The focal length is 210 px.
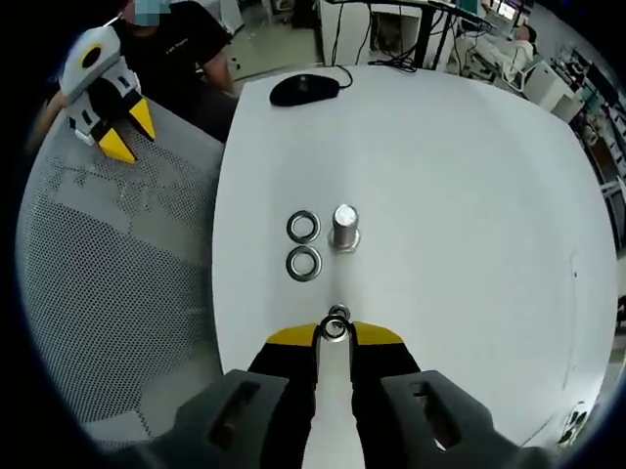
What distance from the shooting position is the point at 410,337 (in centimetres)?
17.3

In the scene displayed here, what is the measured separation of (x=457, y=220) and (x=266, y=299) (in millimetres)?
228

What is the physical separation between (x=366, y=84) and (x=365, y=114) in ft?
0.299

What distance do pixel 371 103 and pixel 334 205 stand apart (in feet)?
0.619

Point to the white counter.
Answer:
(469, 195)

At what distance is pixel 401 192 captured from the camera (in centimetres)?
21.7

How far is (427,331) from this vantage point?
0.567 feet

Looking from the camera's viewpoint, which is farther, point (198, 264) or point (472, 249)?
point (198, 264)

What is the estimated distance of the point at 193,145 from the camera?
22.5 cm

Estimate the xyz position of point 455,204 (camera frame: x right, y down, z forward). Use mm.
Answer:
(157, -36, 207)

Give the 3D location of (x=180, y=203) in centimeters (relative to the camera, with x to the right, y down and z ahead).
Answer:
(-18.1, -4.0, 21.5)

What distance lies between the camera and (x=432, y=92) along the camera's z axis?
0.269m

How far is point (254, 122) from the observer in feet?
0.904

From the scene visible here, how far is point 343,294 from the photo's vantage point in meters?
0.193

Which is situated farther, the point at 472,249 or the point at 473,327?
the point at 472,249

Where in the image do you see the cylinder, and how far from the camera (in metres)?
(343, 227), 0.143 metres

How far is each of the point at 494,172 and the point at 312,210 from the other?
271mm

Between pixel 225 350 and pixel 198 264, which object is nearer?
pixel 225 350

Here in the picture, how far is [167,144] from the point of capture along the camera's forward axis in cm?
18.8

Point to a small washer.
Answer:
(335, 326)
